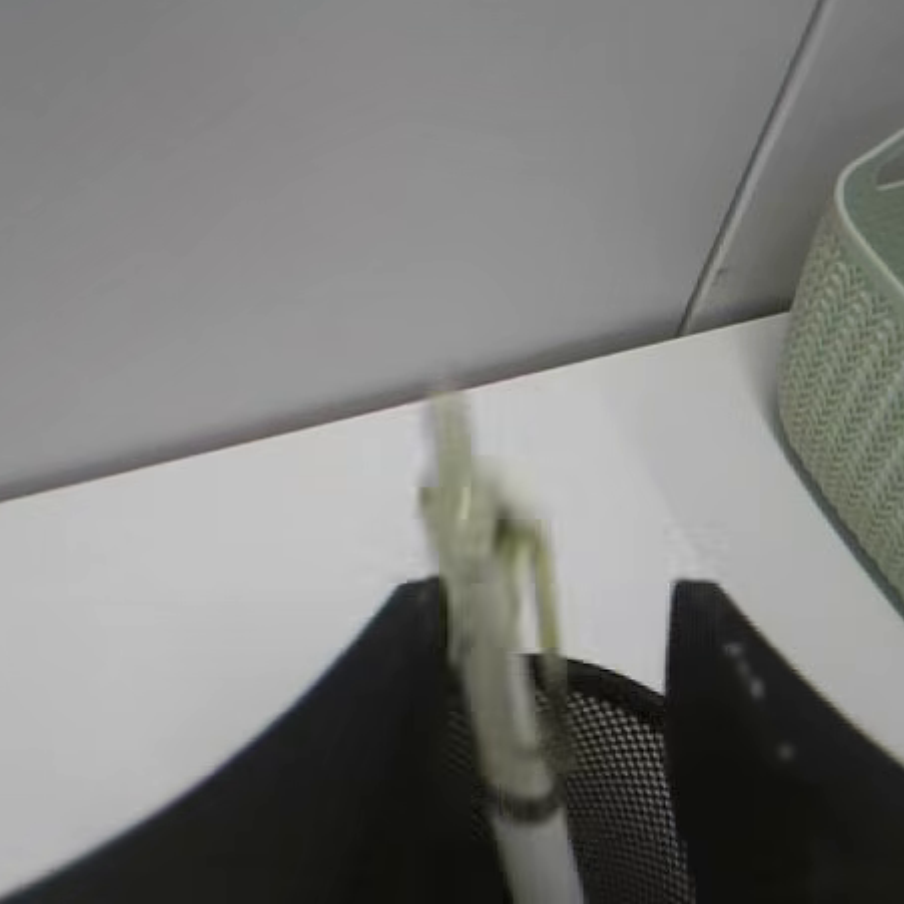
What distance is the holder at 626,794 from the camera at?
The holder at 626,794 sits about 17.0 cm away.
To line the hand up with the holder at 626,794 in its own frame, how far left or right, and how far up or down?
The gripper should go 1.3 cm to the right and 5.0 cm down.
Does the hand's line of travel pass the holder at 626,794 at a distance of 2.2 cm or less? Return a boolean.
false
